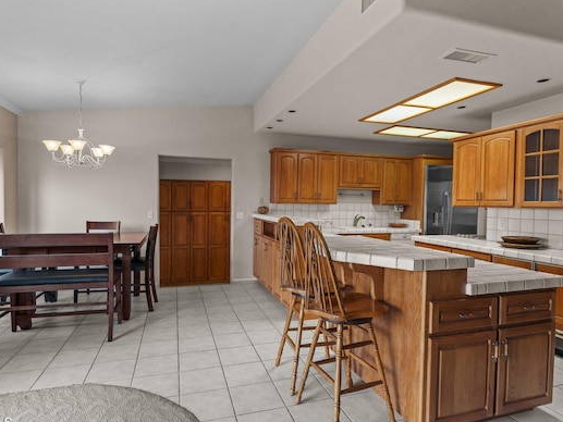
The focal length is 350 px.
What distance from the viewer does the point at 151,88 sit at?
4.24m

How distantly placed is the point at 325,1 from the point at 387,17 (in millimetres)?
765

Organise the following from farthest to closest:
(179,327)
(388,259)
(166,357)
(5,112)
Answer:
(5,112)
(179,327)
(166,357)
(388,259)

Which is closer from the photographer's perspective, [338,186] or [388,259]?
[388,259]

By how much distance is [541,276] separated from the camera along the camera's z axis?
200 centimetres

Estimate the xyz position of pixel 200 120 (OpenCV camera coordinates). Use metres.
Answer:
(-1.21, -1.36, 5.31)

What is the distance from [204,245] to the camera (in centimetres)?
618

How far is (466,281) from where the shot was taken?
6.18 feet

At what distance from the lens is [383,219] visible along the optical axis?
6.16 metres

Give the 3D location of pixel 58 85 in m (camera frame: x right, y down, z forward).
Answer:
(-2.46, -1.38, 3.90)

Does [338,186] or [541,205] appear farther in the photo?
[338,186]

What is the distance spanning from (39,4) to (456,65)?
296cm

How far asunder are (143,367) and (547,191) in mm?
3762

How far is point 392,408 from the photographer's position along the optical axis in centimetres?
196

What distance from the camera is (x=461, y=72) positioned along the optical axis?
278 centimetres

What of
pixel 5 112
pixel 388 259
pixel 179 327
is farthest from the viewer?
pixel 5 112

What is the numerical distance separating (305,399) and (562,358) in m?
2.25

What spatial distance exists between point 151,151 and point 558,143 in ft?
15.7

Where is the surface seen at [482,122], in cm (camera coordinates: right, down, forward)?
(258, -114, 453)

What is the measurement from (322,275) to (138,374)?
1569 mm

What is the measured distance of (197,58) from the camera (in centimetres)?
348

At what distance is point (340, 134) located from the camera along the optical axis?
5446mm
